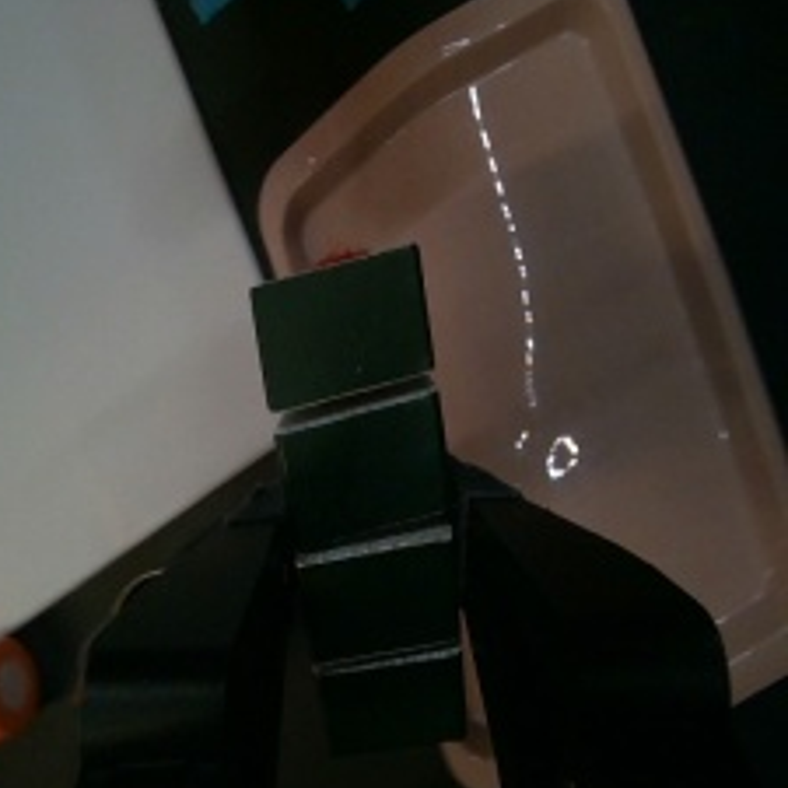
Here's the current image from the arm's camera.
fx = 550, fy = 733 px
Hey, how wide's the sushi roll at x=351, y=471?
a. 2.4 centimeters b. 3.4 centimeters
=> b
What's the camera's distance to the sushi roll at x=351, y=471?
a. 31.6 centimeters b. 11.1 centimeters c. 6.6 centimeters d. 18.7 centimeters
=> b
